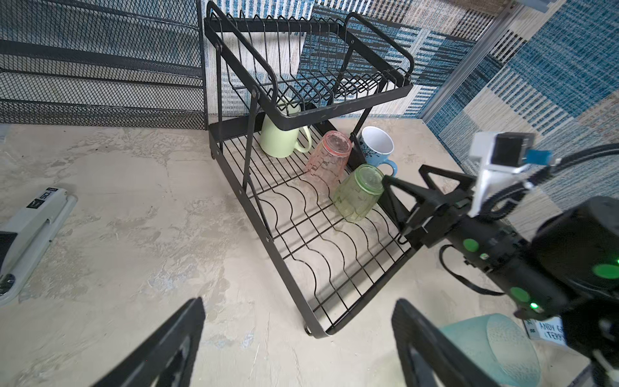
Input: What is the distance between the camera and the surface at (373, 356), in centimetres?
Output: around 35.0cm
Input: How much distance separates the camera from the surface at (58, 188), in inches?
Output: around 13.1in
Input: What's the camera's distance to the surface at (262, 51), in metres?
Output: around 0.482m
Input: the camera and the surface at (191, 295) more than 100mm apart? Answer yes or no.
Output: yes
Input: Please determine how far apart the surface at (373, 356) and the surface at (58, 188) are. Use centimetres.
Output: around 55.3cm
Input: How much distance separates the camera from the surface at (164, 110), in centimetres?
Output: around 46.6cm
